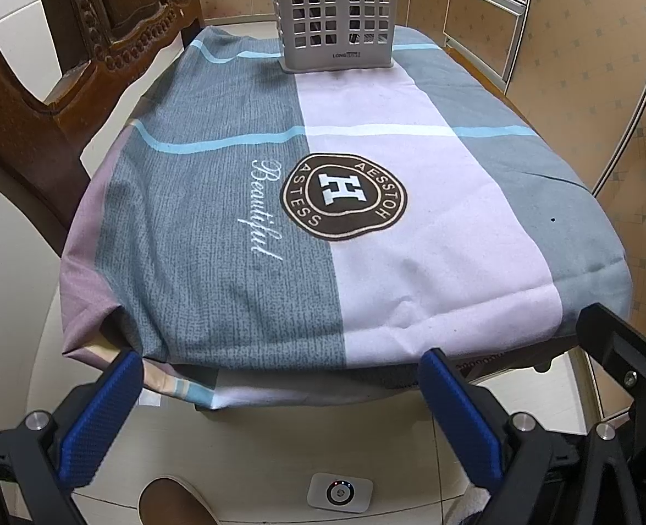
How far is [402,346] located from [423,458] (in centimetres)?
44.6

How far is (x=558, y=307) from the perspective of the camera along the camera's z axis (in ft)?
0.529

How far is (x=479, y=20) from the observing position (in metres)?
0.723

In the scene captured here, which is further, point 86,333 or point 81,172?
point 81,172

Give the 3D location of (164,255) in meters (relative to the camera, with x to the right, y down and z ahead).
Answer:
(-0.093, -0.004, 0.184)

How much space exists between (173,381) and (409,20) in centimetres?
162.4

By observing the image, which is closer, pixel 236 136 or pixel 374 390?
pixel 374 390

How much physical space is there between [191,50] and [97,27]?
0.662 feet

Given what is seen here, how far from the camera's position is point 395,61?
35.9 cm

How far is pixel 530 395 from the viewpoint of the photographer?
542 mm

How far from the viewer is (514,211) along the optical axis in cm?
20.3

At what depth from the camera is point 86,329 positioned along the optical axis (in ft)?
0.405

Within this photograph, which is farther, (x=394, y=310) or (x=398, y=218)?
(x=398, y=218)

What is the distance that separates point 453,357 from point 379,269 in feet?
0.203

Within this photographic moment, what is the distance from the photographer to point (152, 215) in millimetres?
196

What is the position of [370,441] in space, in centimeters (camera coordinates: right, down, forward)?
(8.5, 29.0, 49.5)

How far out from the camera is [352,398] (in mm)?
184

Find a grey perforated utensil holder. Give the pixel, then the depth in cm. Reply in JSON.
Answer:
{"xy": [337, 9], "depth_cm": 28.4}
